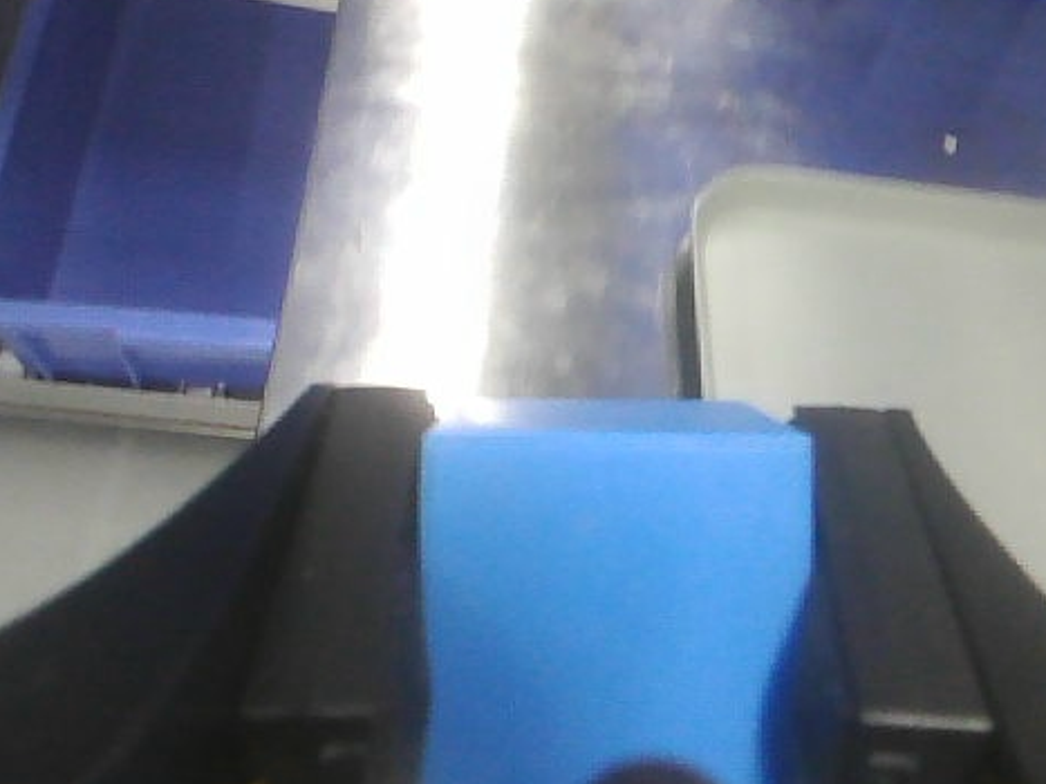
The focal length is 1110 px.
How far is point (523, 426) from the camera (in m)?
0.10
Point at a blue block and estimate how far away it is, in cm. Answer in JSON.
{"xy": [617, 626], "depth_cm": 9.4}
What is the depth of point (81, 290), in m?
0.92
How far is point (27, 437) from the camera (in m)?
1.03
